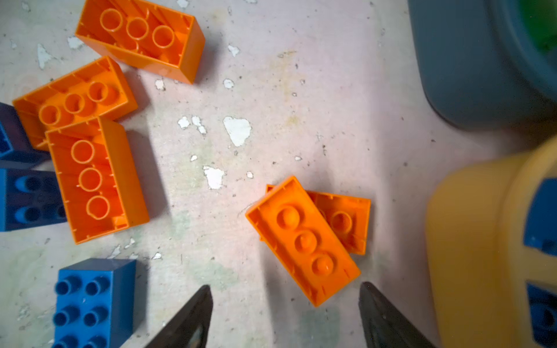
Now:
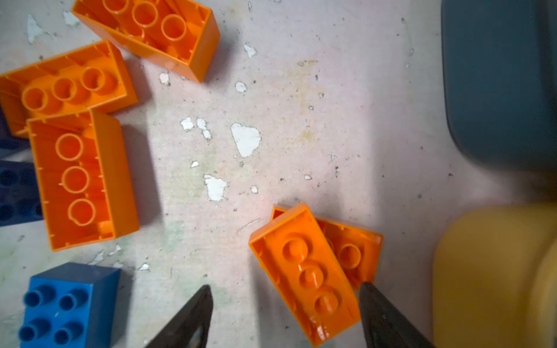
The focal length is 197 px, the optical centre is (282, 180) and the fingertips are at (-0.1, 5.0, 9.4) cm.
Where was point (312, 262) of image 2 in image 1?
[305, 228]
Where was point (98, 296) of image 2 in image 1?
[118, 282]
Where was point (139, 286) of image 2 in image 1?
[154, 274]
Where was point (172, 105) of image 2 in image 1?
[168, 107]
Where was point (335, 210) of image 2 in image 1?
[327, 185]
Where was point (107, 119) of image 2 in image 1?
[113, 125]
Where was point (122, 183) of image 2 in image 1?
[131, 180]
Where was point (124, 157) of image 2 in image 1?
[130, 158]
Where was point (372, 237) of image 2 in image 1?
[360, 202]
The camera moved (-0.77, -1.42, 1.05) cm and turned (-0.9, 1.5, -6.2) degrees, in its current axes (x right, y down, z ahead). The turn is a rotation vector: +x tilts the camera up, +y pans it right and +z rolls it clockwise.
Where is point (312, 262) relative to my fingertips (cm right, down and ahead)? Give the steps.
Same point in image 1: (305, 228)
Lens distortion: small
With the camera's turn undone = (305, 228) rotated by (0.9, -1.5, 6.2) degrees = (295, 227)
Shift in y = 227 - 262 = -35 px
Pixels from centre = 227 - 180 = 47 px
Depth = (focal length * move down - pixels from centre * move ahead) / shift = (197 * (-1.42) - 47 * 1.05) / (-35) = (-279.74 - 49.35) / (-35) = -329.09 / (-35) = 9.4 cm
Right of the camera ≈ 1.4 cm
Down from the camera ≈ 3.6 cm
From the fingertips = (right, down, depth) - fingertips = (1.4, 3.6, 9.4) - (-0.1, 5.0, 9.4) = (1.5, -1.4, 0.0) cm
Between the fingers? maybe
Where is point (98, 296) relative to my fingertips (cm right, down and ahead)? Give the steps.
Same point in image 1: (118, 282)
Lens distortion: small
With the camera's turn undone = (118, 282) rotated by (0.9, -1.5, 6.2) degrees = (100, 262)
Shift in y = 262 - 296 = -34 px
Pixels from centre = 262 - 180 = 82 px
Depth = (focal length * move down - pixels from centre * move ahead) / shift = (197 * (-1.42) - 82 * 1.05) / (-34) = (-279.74 - 86.1) / (-34) = -365.84 / (-34) = 10.8 cm
Right of the camera ≈ -10.2 cm
Down from the camera ≈ 5.9 cm
From the fingertips = (right, down, depth) - fingertips = (-10.2, 5.9, 10.8) - (-0.1, 5.0, 9.4) = (-10.1, 0.9, 1.4) cm
Between the fingers? no
